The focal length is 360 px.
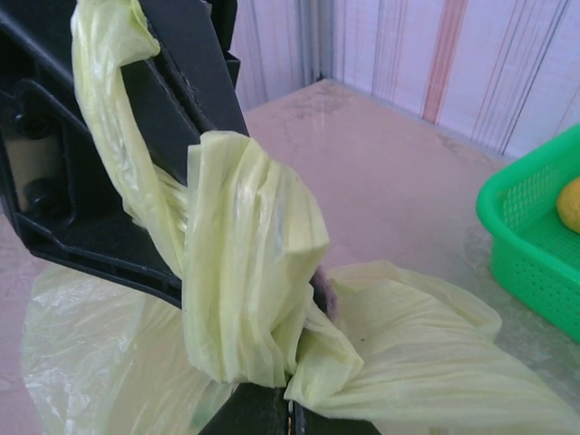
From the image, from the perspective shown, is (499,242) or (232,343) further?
(499,242)

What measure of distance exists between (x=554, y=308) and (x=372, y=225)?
19.9 cm

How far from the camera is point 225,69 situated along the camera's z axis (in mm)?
79

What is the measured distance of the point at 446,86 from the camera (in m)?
0.58

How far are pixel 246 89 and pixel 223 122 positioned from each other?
2.349 feet

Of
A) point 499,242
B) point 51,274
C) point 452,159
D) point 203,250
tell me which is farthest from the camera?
point 452,159

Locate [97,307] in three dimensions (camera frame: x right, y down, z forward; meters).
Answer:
(-0.199, 0.097, 0.370)

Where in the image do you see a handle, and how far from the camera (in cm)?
(245, 272), 6.3 cm

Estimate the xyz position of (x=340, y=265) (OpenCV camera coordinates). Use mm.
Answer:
(59, 56, 405)

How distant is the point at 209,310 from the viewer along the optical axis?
64 mm

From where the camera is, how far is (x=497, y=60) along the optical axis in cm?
49.9

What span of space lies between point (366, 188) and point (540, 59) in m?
0.27

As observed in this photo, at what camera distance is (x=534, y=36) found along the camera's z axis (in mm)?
450

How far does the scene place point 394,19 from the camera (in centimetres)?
60.4

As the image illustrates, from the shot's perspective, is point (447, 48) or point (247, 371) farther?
point (447, 48)

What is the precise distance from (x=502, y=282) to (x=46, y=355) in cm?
45.8

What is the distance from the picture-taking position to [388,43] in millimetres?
637

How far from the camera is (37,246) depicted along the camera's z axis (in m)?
0.09
